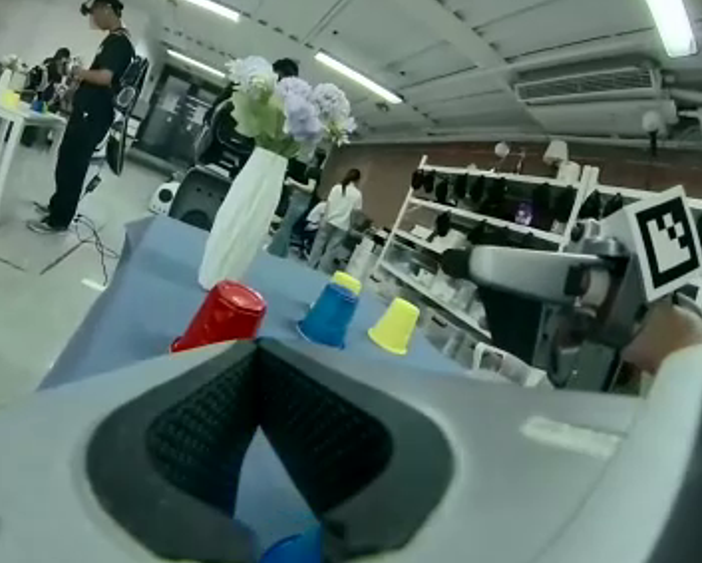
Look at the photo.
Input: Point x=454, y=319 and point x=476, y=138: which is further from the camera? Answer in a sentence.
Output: Given point x=454, y=319 and point x=476, y=138, the farther one from the lens is point x=476, y=138.
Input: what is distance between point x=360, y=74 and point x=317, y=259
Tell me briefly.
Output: The straight-line distance between point x=360, y=74 and point x=317, y=259 is 253 centimetres.
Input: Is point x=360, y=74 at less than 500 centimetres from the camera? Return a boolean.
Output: true
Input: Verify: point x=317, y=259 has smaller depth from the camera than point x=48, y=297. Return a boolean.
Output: false
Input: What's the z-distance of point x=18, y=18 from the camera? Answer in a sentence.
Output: From the look of it, point x=18, y=18 is 133 centimetres from the camera.
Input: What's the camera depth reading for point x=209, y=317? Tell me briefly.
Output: Along the camera's viewing axis, point x=209, y=317 is 23 centimetres out.
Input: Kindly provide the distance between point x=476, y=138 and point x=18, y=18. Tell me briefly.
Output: From point x=476, y=138 to point x=18, y=18 it is 685 centimetres.
